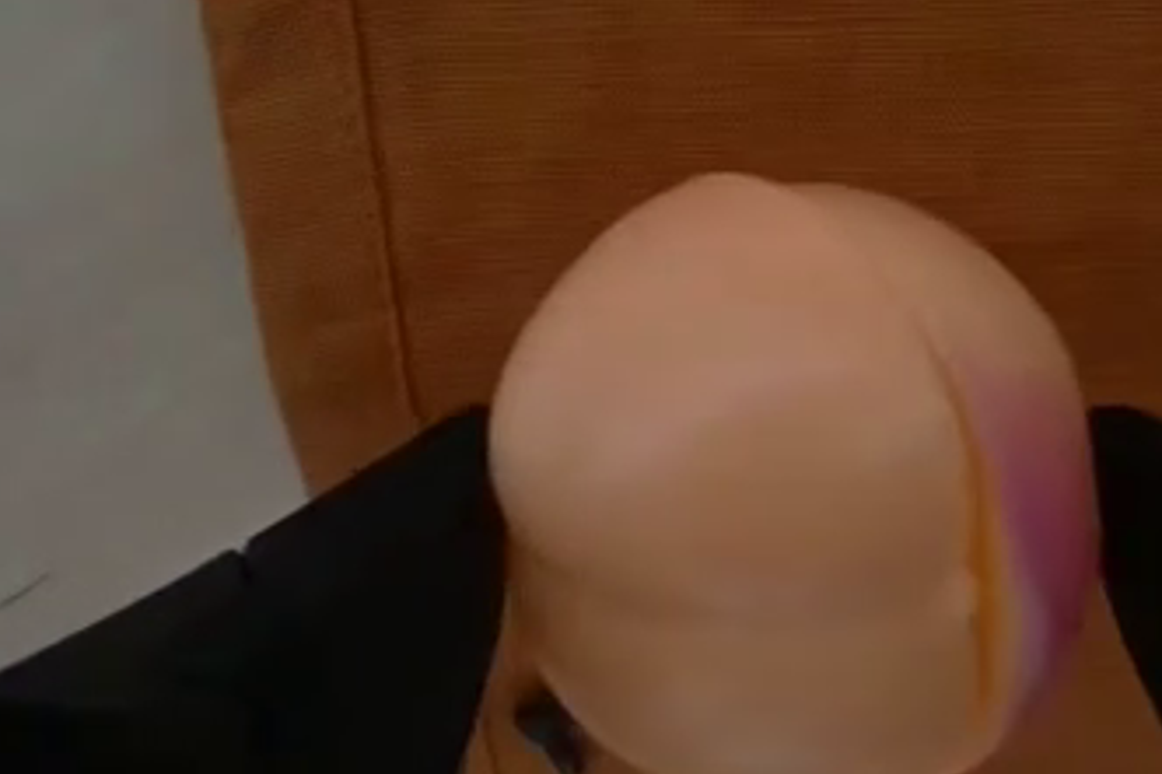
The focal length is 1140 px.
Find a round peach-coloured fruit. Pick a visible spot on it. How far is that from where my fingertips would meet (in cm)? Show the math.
Where the fingertips would meet: pixel (805, 472), depth ≈ 11.0 cm
Round peach-coloured fruit: pixel (789, 450), depth ≈ 8.3 cm
Ahead = object depth - fingertip depth = 8.3 - 11.0 = -2.7 cm
Right of the fingertips ≈ -0.4 cm
Down from the fingertips ≈ -0.6 cm
Total distance = √(ahead² + right² + down²) = √((-2.7)² + (-0.4)² + (-0.6)²) = 2.8 cm
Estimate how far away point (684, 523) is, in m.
0.084
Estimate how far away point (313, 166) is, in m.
0.110
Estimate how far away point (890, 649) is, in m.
0.087
